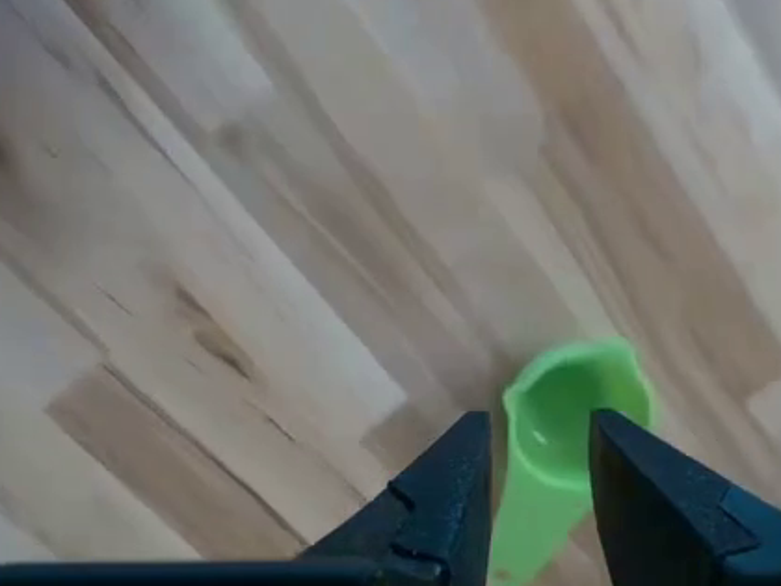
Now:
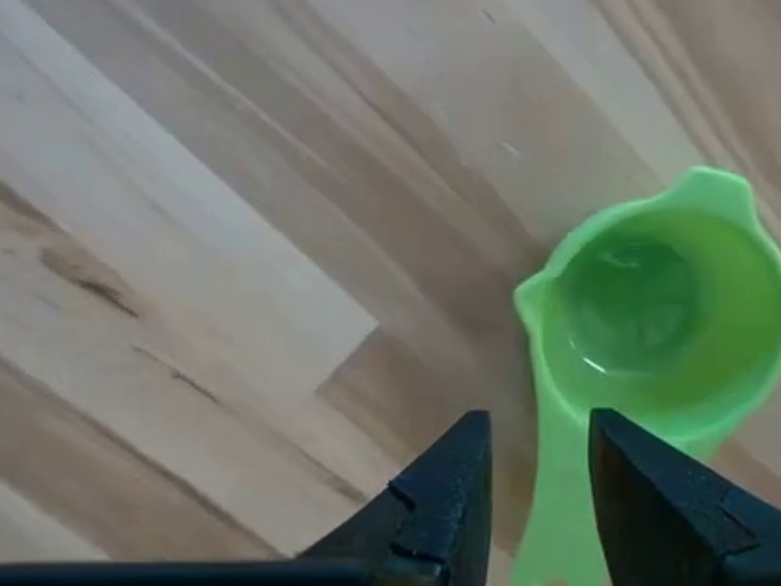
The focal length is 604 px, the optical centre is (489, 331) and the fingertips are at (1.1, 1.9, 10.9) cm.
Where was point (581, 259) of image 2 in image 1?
[541, 382]
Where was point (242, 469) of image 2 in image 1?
[301, 490]
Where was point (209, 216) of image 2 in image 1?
[314, 324]
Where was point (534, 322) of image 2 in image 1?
[512, 413]
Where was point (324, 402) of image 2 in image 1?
[365, 448]
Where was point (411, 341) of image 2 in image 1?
[428, 412]
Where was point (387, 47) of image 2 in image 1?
[440, 240]
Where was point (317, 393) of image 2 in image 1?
[361, 442]
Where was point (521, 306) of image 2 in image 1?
[505, 402]
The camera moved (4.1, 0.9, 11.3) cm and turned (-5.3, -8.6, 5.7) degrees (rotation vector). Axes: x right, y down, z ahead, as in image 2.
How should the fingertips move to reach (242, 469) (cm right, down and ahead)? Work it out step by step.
Match in image 1: (301, 490)
Lens distortion: small
Without the rotation = (301, 490) rotated by (5.3, 8.6, -5.7) degrees = (412, 440)
Disparity in x = 412 − 242 = 170 px
Pixels from centre = 412 − 489 = -77 px
Depth = (focal length × move right − pixels from centre × move ahead) / disparity = (604 × 4.1 − (-77) × 11.3) / 170 = (2476.4 − (-870.1)) / 170 = 3346.5 / 170 = 19.7 cm
Right of the camera = (x − centre x) × depth / focal length = (242 − 489) × 19.7 / 604 = -8.1 cm
Down from the camera = (y − centre y) × depth / focal length = (469 − 331) × 19.7 / 604 = 4.5 cm
From the fingertips = (right, down, depth) − fingertips = (-8.1, 4.5, 19.7) − (1.1, 1.9, 10.9) = (-9.2, 2.6, 8.8) cm
Between the fingers? no
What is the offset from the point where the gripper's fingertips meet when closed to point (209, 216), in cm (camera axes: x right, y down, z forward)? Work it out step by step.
Match in image 1: (314, 324)
Lens distortion: small
Without the rotation = (314, 324) rotated by (5.3, 8.6, -5.7) degrees = (406, 282)
Disparity in x = 406 − 209 = 197 px
Pixels from centre = 406 − 489 = -83 px
Depth = (focal length × move right − pixels from centre × move ahead) / disparity = (604 × 4.1 − (-83) × 11.3) / 197 = (2476.4 − (-937.9)) / 197 = 3414.3 / 197 = 17.3 cm
Right of the camera = (x − centre x) × depth / focal length = (209 − 489) × 17.3 / 604 = -8.0 cm
Down from the camera = (y − centre y) × depth / focal length = (216 − 331) × 17.3 / 604 = -3.3 cm
From the fingertips = (right, down, depth) − fingertips = (-8.0, -3.3, 17.3) − (1.1, 1.9, 10.9) = (-9.1, -5.2, 6.4) cm
Between the fingers? no
